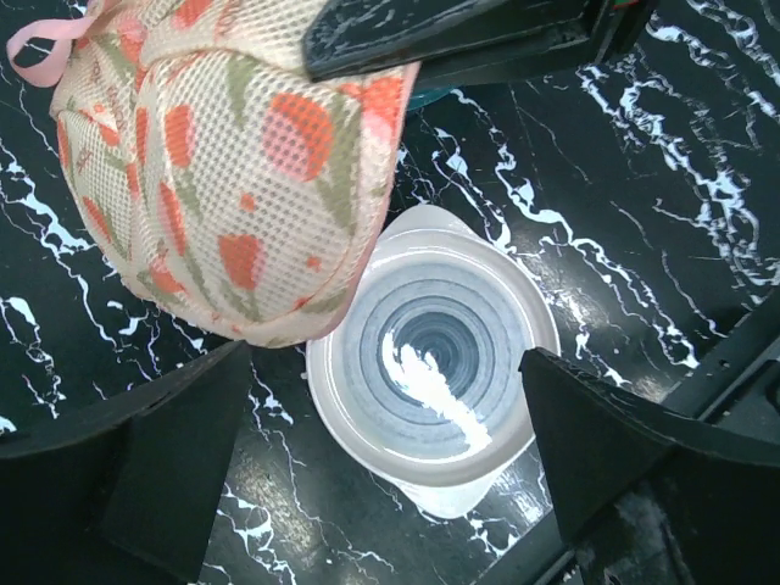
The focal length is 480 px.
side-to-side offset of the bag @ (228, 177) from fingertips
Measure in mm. Left: 49 mm.
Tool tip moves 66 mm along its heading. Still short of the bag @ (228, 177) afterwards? Nope.
